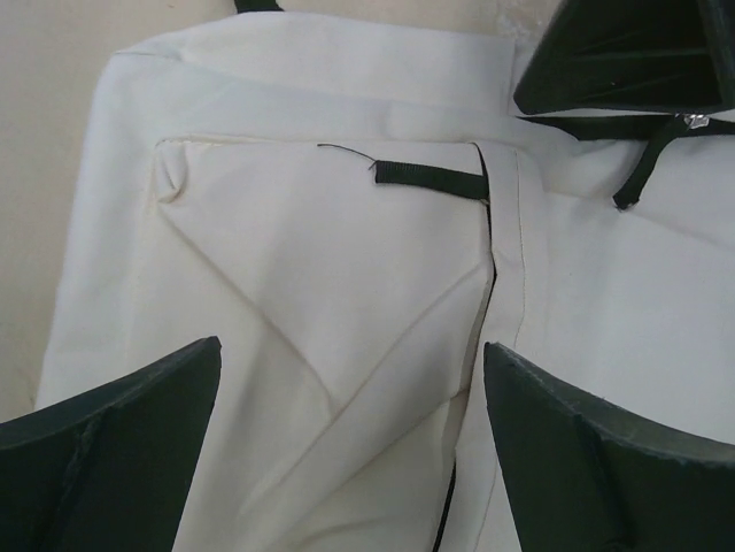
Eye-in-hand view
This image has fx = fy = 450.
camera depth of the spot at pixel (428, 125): 8.6in.
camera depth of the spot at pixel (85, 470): 3.1in.
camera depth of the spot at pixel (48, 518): 2.8in.
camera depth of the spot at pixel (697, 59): 5.5in.
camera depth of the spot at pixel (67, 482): 2.9in.
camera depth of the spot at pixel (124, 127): 8.5in.
